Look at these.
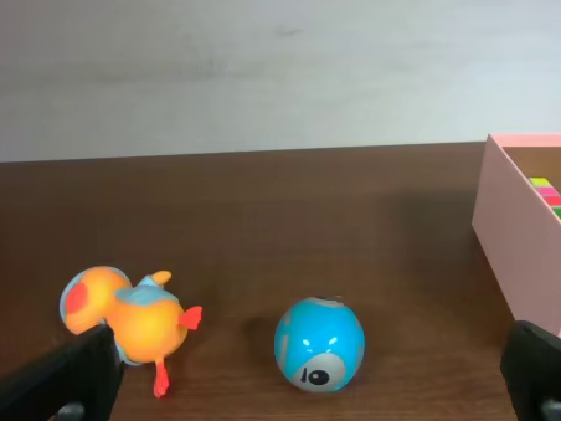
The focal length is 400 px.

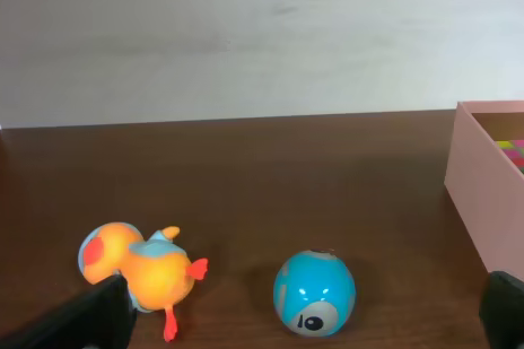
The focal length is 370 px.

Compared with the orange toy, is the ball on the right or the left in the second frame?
Right

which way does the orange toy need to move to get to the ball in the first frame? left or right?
Right

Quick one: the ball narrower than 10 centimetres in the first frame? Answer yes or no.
Yes

